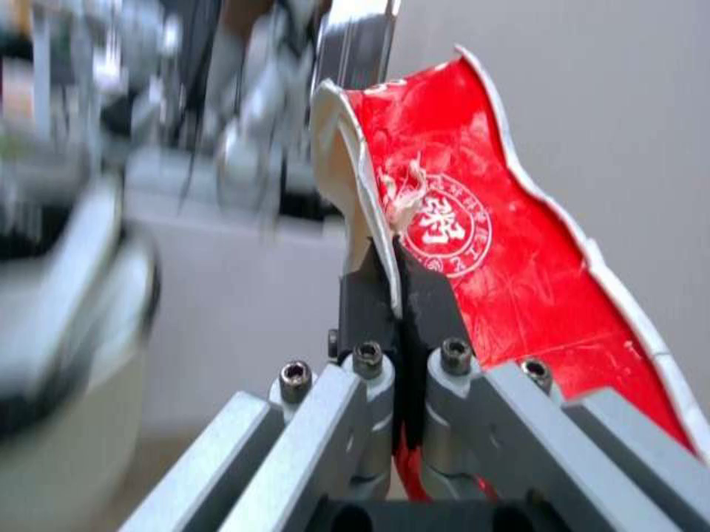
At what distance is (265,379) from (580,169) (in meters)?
0.999

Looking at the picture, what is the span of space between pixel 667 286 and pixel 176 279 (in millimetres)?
1130

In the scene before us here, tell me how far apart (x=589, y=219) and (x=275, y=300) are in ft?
2.885

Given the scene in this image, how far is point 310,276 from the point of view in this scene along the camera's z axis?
2.995 feet

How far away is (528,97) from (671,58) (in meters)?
0.385

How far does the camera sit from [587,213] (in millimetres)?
1022

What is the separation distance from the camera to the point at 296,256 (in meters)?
0.881

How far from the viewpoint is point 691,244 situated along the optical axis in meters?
0.807

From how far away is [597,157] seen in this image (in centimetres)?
100.1

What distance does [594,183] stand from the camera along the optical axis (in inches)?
39.56

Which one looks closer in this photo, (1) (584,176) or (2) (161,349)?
(2) (161,349)

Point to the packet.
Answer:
(503,281)

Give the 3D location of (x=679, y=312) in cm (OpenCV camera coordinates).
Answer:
(74.7, 8.1, 82.4)

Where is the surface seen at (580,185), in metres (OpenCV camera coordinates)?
(0.655, -0.176, 1.044)

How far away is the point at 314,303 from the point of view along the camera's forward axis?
940 millimetres

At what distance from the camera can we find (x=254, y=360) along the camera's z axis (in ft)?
3.019

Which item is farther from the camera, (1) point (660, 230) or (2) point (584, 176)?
(2) point (584, 176)
